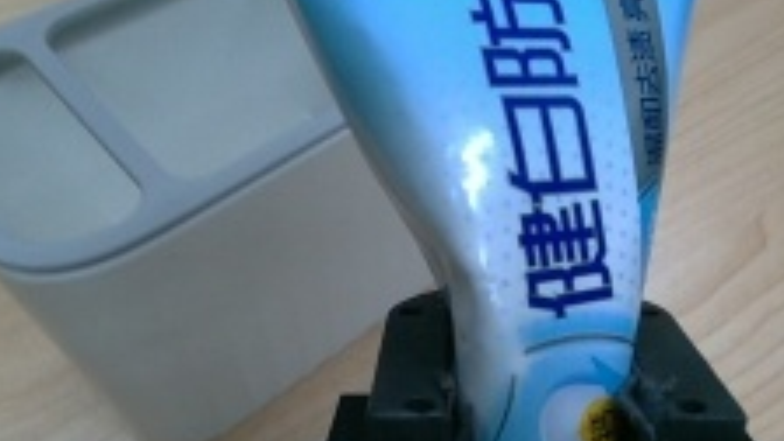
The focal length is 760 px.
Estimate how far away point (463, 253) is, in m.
0.082
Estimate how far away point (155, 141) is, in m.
0.199
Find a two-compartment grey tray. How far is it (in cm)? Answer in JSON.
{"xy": [124, 145], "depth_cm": 16.5}
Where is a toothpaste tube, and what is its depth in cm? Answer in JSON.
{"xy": [491, 5], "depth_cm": 8.1}
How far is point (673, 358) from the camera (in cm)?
9.0
